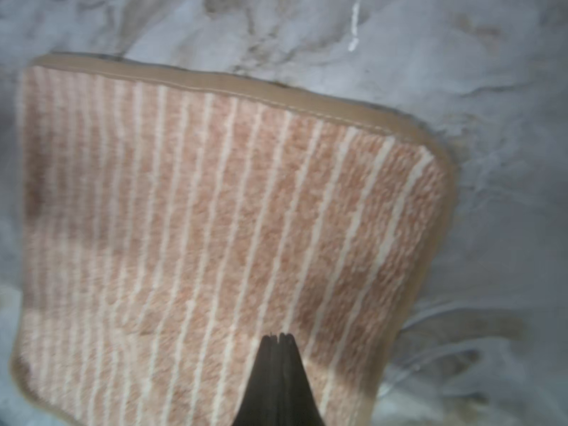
What's the camera depth reading for the surface at column 77, row 241, in metres?
=> 0.151 m
What's the camera depth reading for the surface at column 278, row 412, in metres?
=> 0.062 m
What's the camera depth reading for the surface at column 52, row 150, in metres?
=> 0.148 m
What's the camera depth reading for the surface at column 33, row 210, in metres?
=> 0.160 m
What's the camera depth reading for the surface at column 198, row 27, in metres?
=> 0.112 m
What's the camera depth reading for the surface at column 146, row 315, in metres?
=> 0.139 m
What distance separates the surface at column 141, row 74 from the camera, in metres?
=> 0.123 m
